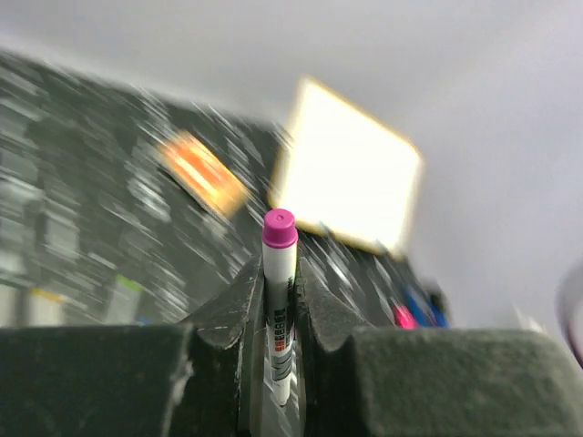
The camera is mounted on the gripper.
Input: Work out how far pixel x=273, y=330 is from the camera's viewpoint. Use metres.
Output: The camera is 0.132 m from pixel x=273, y=330.
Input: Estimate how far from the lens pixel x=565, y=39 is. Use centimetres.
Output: 61.3 cm or so.
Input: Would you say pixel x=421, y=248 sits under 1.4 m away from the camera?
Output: yes
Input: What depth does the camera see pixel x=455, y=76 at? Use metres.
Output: It's about 0.731 m away.
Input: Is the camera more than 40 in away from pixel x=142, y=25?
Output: no
